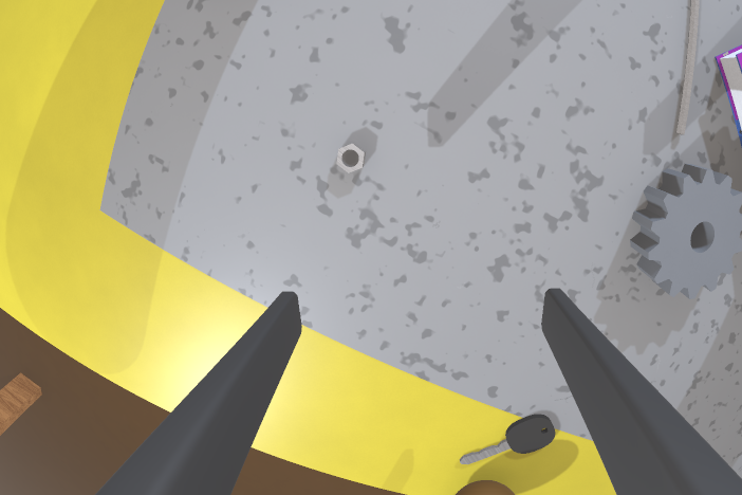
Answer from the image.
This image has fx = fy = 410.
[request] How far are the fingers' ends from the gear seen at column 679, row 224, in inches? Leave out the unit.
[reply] 4.3
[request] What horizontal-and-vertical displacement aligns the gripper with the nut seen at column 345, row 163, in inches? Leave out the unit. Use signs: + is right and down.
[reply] -1.1, -1.5
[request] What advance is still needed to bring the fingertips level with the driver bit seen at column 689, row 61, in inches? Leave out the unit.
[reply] 1.7
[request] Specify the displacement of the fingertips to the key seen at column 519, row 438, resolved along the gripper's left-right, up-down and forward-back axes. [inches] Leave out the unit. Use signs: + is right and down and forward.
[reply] 2.0, 3.8, 1.7
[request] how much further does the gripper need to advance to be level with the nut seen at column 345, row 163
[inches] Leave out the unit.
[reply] 1.7
